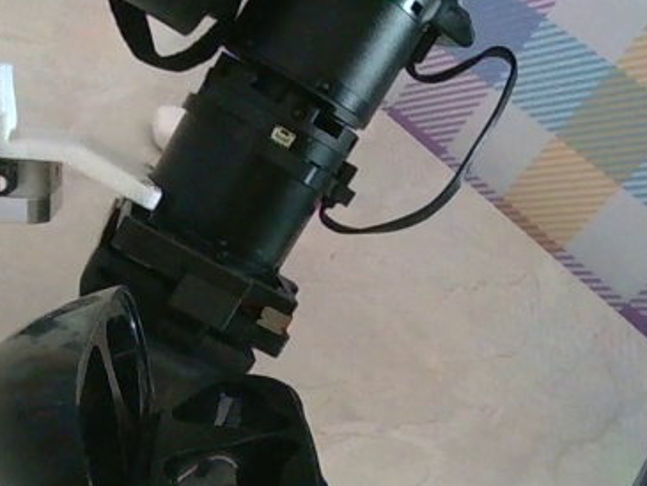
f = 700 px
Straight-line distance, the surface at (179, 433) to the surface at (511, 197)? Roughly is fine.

Roughly 79 cm.

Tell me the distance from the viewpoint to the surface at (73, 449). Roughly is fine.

Roughly 6 cm.

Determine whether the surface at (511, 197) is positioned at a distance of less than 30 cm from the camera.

no

